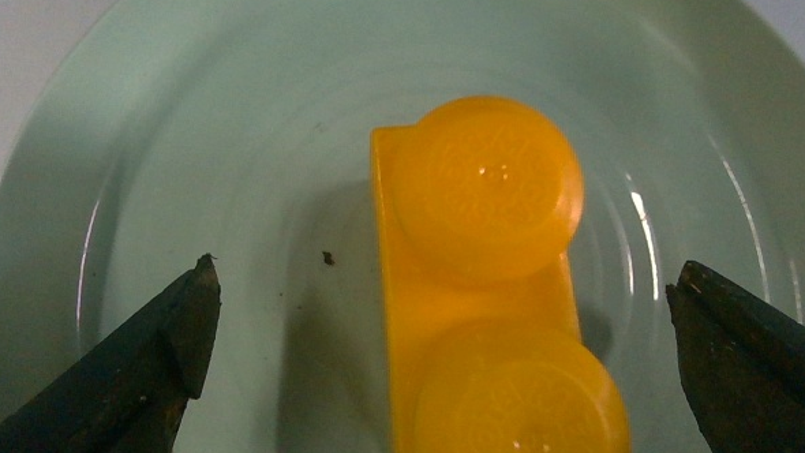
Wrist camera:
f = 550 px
Relative to the gripper, how far over to the left or right is the pale green translucent oval dish @ (217, 100) (mm)? A rough figure will do. Tell me briefly. About 50 mm to the left, I think.
What is the remaining forward travel for the fingers to reach the pale green translucent oval dish @ (217, 100) (mm)? A rough figure will do. Tell me briefly. 46 mm ahead.
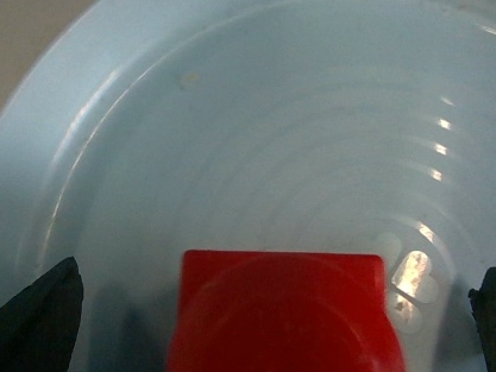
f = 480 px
Relative to the gripper, how far over to the left or right is the pale blue dish (mm)? A rough figure will do. Tell me briefly. About 52 mm to the left, I think.
What is the remaining forward travel for the fingers to reach the pale blue dish (mm)? A rough figure will do. Tell me briefly. 25 mm ahead.
